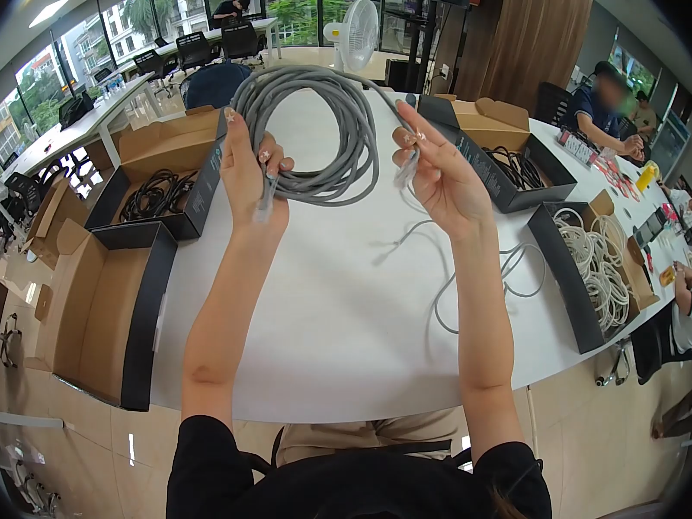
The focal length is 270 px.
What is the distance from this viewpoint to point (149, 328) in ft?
1.139

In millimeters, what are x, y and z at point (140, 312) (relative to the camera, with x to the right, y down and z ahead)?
(-333, 87, 329)

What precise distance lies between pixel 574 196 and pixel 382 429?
0.883 meters

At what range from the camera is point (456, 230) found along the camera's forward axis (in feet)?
0.760

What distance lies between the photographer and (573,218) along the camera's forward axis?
0.512 meters

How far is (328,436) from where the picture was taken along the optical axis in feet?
1.441

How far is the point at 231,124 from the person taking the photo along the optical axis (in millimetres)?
180

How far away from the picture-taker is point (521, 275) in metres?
0.450

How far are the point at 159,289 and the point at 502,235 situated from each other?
68.6 centimetres

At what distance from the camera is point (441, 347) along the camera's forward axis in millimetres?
384

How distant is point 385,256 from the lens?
46.3cm

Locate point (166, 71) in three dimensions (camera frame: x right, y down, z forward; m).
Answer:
(-2.691, -2.862, 2.551)

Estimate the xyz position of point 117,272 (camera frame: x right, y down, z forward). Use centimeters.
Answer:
(-48.9, 2.8, 41.0)

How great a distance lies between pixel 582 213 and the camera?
0.462 metres

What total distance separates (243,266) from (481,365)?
29.2 centimetres

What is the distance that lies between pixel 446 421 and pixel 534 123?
1198 mm
